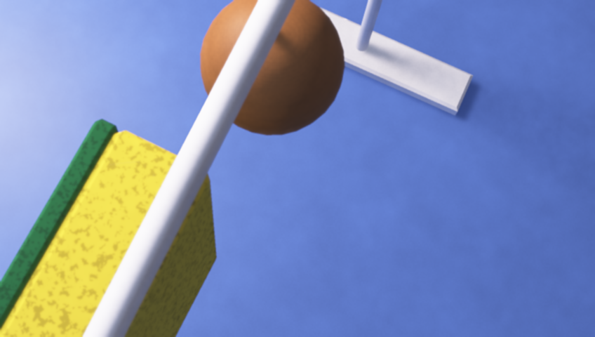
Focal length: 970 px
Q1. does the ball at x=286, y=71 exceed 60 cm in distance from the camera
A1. no

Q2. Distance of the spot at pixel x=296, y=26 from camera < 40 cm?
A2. yes

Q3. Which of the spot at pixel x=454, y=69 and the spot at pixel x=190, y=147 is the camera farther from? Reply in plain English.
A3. For the spot at pixel x=454, y=69 versus the spot at pixel x=190, y=147, the deeper object is the spot at pixel x=454, y=69.

